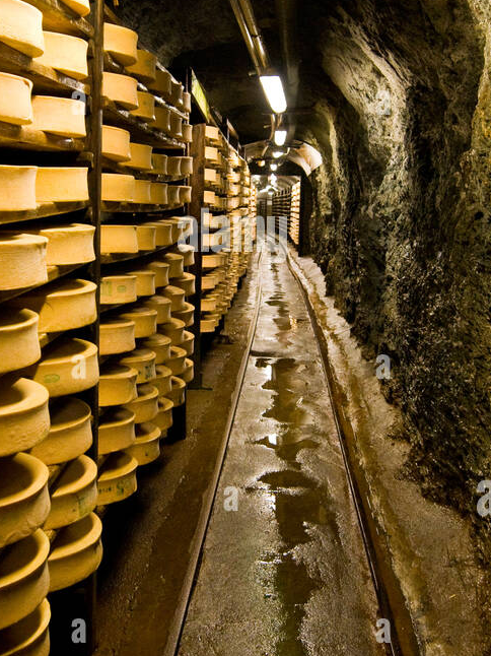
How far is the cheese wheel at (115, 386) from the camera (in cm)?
326.0
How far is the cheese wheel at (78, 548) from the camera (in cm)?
266.6
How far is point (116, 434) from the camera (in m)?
3.289
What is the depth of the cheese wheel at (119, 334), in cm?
331.8
